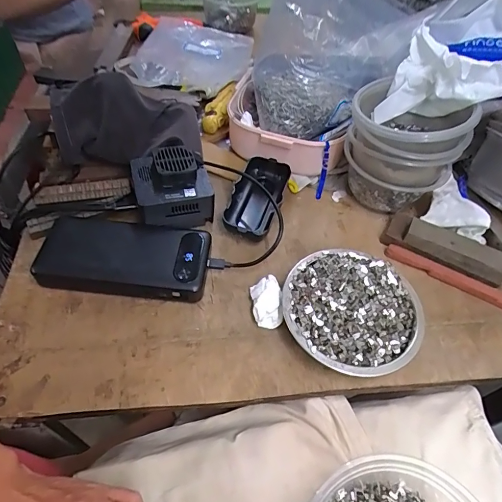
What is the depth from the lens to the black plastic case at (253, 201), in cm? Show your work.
Edges: (272, 158), (241, 234)
Real size parallel to the image plane ≈ 9.0 cm
Apparent size = sqrt((272 - 241)^2 + (234 - 158)^2) = 82 px
Focal length ≈ 390 px
Distance from the camera = focal length * real size / apparent size = 390 * 9.0 / 82 = 42.8 cm
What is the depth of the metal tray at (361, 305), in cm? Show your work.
Edges: (283, 312), (423, 312)
Real size parallel to the image plane ≈ 12.7 cm
Apparent size = 423 - 283 = 140 px
Distance from the camera = focal length * real size / apparent size = 390 * 12.7 / 140 = 35.4 cm
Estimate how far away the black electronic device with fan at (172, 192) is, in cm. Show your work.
Edges: (133, 186), (212, 187)
Real size parallel to the image plane ≈ 8.4 cm
Apparent size = sqrt((212 - 133)^2 + (187 - 186)^2) = 79 px
Distance from the camera = focal length * real size / apparent size = 390 * 8.4 / 79 = 41.5 cm
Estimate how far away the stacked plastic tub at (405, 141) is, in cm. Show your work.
Edges: (392, 76), (354, 196)
Real size parallel to the image plane ≈ 13.5 cm
Apparent size = sqrt((392 - 354)^2 + (196 - 76)^2) = 126 px
Distance from the camera = focal length * real size / apparent size = 390 * 13.5 / 126 = 41.8 cm
